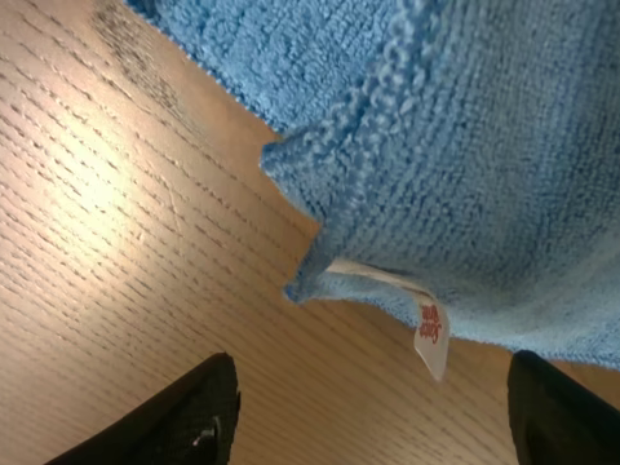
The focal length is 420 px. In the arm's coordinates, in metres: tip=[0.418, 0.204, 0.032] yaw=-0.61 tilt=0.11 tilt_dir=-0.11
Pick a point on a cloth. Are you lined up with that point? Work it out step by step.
Cloth: at (527, 156)
Spot straight below the gripper: (354, 295)
Offset right in the image ≈ 0.047 m
Offset up in the image ≈ 0.044 m
Image right, in the arm's axes = (cos(yaw), sin(yaw)) = (cos(-0.61), sin(-0.61)) = (0.820, -0.573)
Image up, in the arm's axes = (-sin(yaw), cos(yaw)) = (0.573, 0.820)
Move = offset right × image right + offset up × image up = 0.047 × (0.820, -0.573) + 0.044 × (0.573, 0.820) = (0.064, 0.009) m
Goal = tip + move = (0.418, 0.204) + (0.064, 0.009) = (0.482, 0.213) m
Length of the move = √(0.064² + 0.009²) = 0.065 m
Lined up (within 0.02 m)? 0.065 ≥ 0.02, so no
